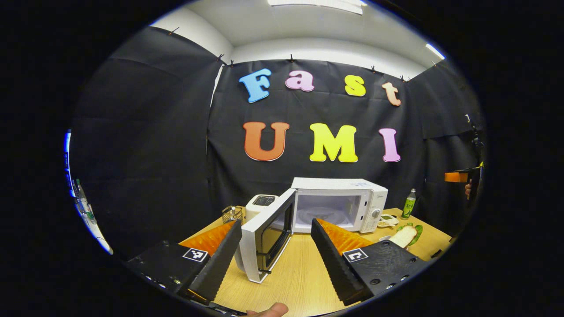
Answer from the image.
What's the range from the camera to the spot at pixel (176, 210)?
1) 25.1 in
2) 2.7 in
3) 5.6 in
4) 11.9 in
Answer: 1) 25.1 in
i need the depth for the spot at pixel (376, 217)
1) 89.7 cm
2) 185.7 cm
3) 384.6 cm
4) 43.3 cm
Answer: 4) 43.3 cm
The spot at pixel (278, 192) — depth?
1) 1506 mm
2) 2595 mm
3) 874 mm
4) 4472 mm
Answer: 3) 874 mm
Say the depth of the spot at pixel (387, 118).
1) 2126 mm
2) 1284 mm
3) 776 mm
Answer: 3) 776 mm
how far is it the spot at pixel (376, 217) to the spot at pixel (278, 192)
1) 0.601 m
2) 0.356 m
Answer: 1) 0.601 m
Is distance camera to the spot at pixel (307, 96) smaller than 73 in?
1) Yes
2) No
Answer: 1) Yes
